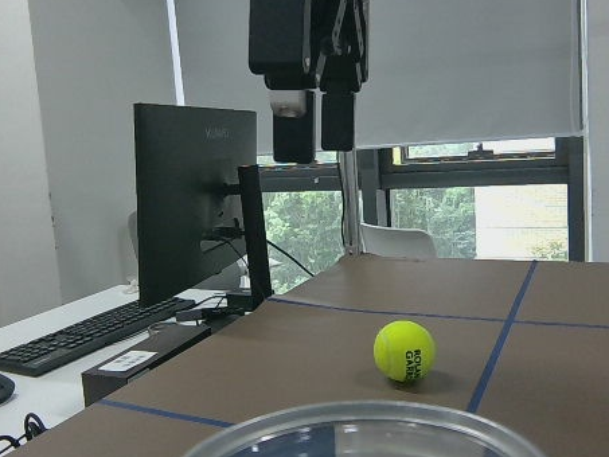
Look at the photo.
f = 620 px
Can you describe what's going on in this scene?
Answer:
A yellow-green tennis ball sits on a brown surface marked with blue lines, with a dark gripper above and a round, shiny rim in the foreground. To the left, a black monitor and keyboard are on a white desk. Windows with pale blinds in the background look out on greenery.
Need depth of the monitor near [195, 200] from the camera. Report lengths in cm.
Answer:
111
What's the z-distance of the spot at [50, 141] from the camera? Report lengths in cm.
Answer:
219
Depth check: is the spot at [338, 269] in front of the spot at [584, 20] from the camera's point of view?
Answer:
yes
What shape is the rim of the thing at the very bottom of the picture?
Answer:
Round and curved
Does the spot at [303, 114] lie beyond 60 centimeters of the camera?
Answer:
no
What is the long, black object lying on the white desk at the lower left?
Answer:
A computer keyboard
